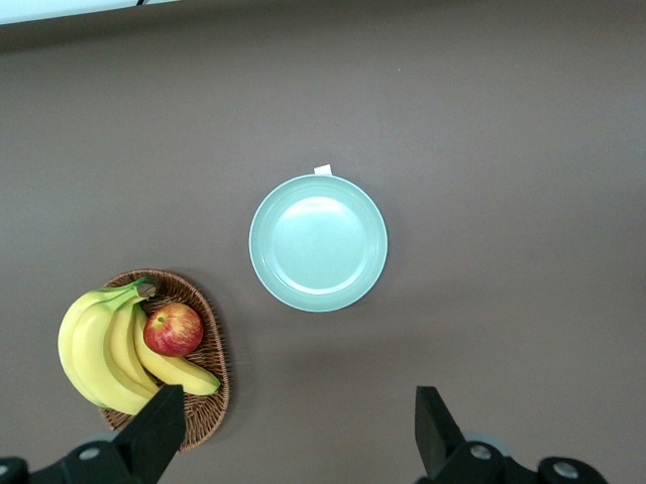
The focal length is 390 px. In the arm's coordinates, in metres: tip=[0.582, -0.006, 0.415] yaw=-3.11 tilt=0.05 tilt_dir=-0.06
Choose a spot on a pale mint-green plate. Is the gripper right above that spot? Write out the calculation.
Pale mint-green plate: pixel (317, 236)
Going straight down, the gripper lands at: (334, 265)
Offset right in the image ≈ -0.024 m
Offset up in the image ≈ 0.043 m
Image right, in the arm's axes = (cos(yaw), sin(yaw)) = (cos(-3.11), sin(-3.11)) = (-1.000, -0.032)
Image up, in the arm's axes = (-sin(yaw), cos(yaw)) = (0.032, -1.000)
Move = offset right * image right + offset up * image up = -0.024 * (-1.000, -0.032) + 0.043 * (0.032, -1.000) = (0.025, -0.042) m
Goal = tip + move = (0.582, -0.006) + (0.025, -0.042) = (0.607, -0.048) m
Distance to move = sqrt(0.025^2 + (-0.042)^2) = 0.049 m
Lined up (within 0.02 m)? 0.049 >= 0.02, so no
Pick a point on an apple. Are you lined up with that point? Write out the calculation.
Apple: pixel (174, 332)
Going straight down, the gripper lands at: (334, 265)
Offset right in the image ≈ -0.217 m
Offset up in the image ≈ -0.081 m
Image right, in the arm's axes = (cos(yaw), sin(yaw)) = (cos(-3.11), sin(-3.11)) = (-1.000, -0.032)
Image up, in the arm's axes = (-sin(yaw), cos(yaw)) = (0.032, -1.000)
Move = offset right * image right + offset up * image up = -0.217 * (-1.000, -0.032) + (-0.081) * (0.032, -1.000) = (0.214, 0.088) m
Goal = tip + move = (0.582, -0.006) + (0.214, 0.088) = (0.796, 0.082) m
Distance to move = sqrt(0.214^2 + 0.088^2) = 0.231 m
Lined up (within 0.02 m)? 0.231 >= 0.02, so no
